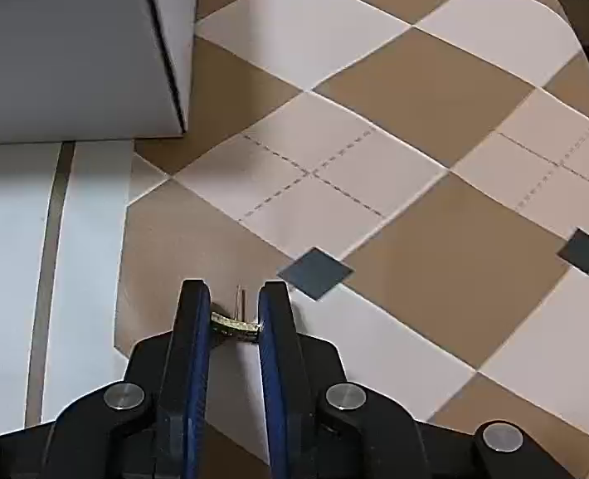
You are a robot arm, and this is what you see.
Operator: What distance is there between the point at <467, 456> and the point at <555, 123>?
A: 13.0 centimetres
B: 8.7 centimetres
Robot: A
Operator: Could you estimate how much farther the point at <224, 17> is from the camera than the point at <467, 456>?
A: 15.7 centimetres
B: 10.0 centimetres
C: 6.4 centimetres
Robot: B
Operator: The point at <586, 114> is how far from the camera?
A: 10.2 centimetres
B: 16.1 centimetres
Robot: B
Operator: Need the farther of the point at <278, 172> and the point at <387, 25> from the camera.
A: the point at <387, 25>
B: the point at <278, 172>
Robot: A
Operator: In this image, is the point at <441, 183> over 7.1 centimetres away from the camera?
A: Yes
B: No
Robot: A
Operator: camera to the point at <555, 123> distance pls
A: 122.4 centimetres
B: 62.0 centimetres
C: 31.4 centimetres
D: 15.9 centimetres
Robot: D
